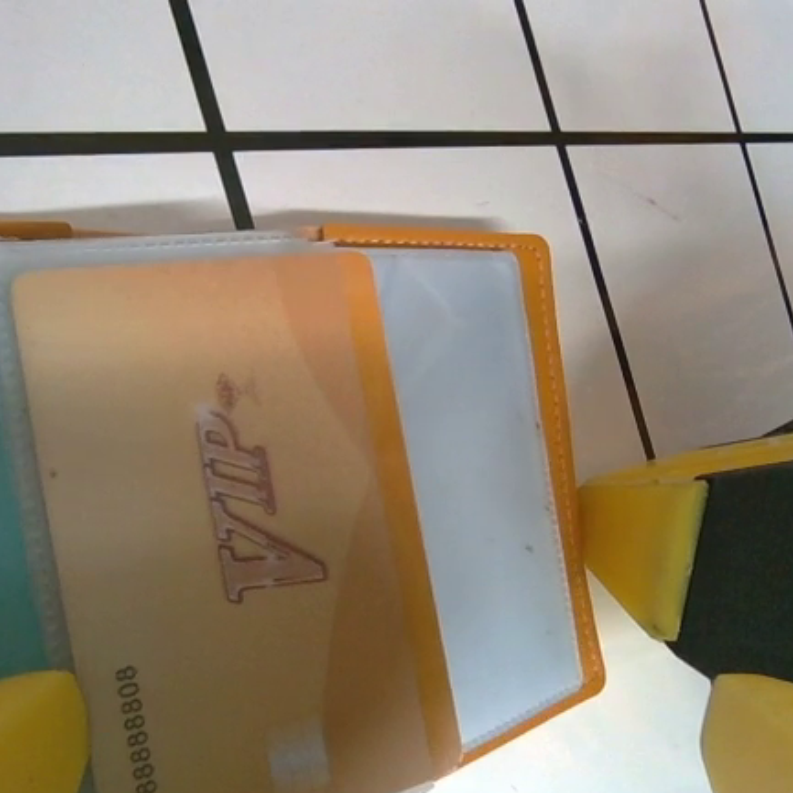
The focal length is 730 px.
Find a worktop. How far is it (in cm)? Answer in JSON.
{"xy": [389, 76], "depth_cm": 16.2}
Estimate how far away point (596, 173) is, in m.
0.200
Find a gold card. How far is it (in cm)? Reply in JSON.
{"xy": [226, 552], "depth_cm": 10.3}
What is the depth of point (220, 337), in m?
0.105
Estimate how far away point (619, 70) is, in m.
0.214
